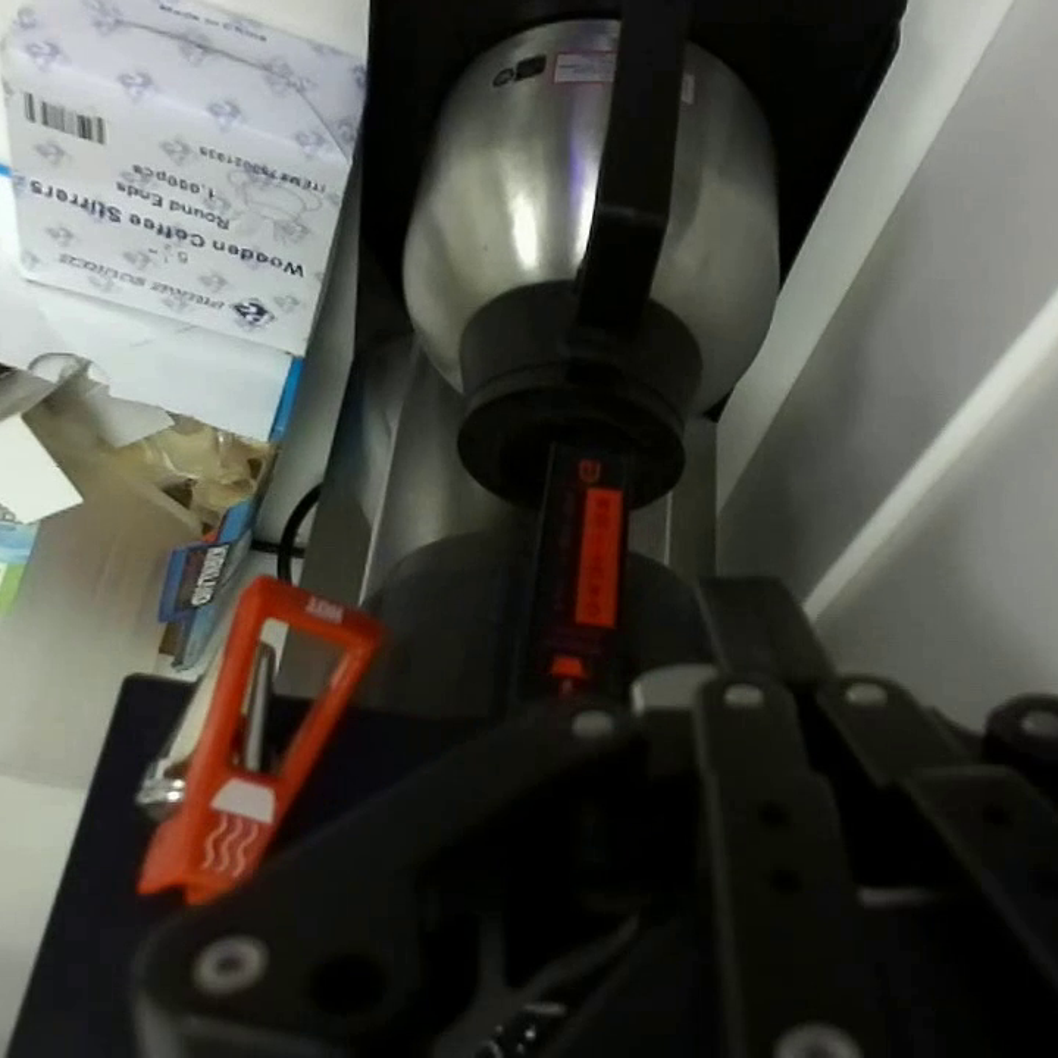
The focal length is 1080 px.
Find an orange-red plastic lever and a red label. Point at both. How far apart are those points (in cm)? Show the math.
Orange-red plastic lever: pixel (212, 839), depth ≈ 19.3 cm
Red label: pixel (597, 585), depth ≈ 27.4 cm
Offset in the image plane ≈ 8.4 cm
Depth offset = 27.4 − 19.3 = 8.1 cm
Straight-line distance = √(offset in the image plane² + depth offset²) = √(8.4² + 8.1²) = 11.7 cm
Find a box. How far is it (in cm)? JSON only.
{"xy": [178, 108], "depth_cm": 44.5}
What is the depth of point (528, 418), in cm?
40.6
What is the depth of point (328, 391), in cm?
59.5
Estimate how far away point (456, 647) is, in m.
0.302
